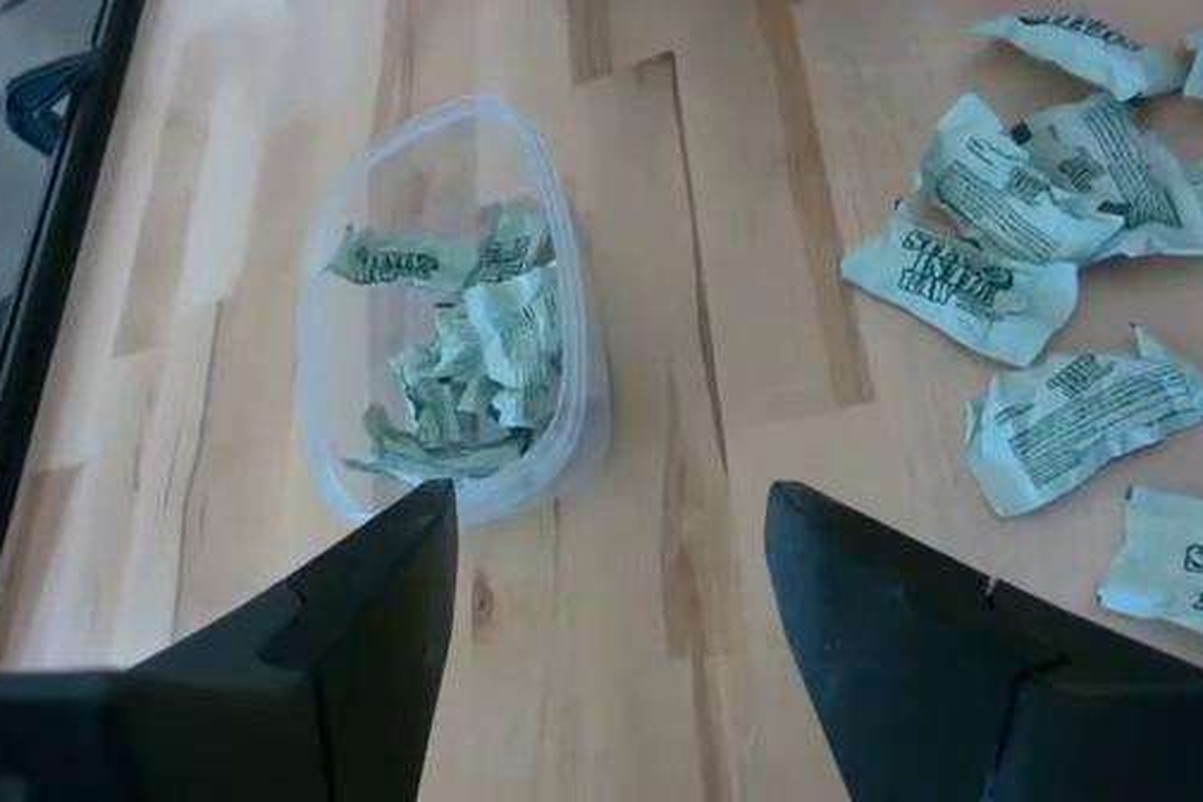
How wide must the gripper open to fit around the packet @ (1092, 406)? (Unit: centimeters) Round it. Leave out the unit.
Answer: 3
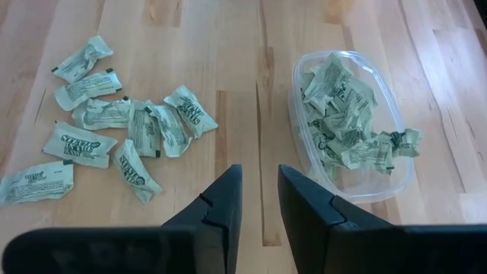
How wide must the gripper open to fit around the green-and-white Stevia packet @ (84, 147)? (Unit: centimeters) Round it. Leave out the unit.
Answer: 3
